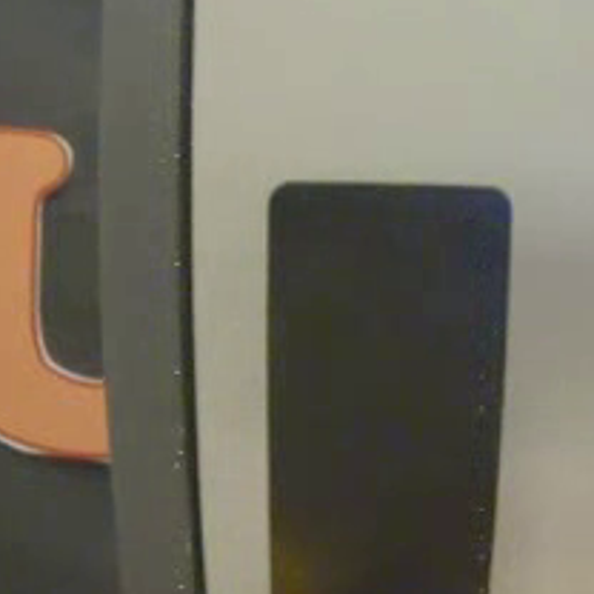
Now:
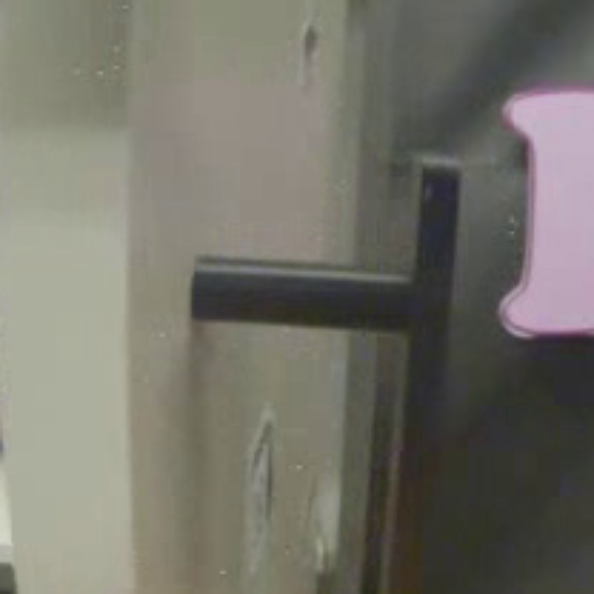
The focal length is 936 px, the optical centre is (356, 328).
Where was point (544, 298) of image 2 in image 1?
out of view
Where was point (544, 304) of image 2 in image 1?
out of view
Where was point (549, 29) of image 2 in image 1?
out of view
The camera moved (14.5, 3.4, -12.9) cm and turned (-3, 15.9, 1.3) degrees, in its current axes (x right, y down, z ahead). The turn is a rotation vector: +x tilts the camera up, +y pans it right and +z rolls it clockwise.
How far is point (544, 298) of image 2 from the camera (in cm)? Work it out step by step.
Match in image 1: out of view, so can't triangulate
Depth ≈ 107.8 cm
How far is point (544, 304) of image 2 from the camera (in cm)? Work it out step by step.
Match in image 1: out of view, so can't triangulate
Depth ≈ 107.9 cm
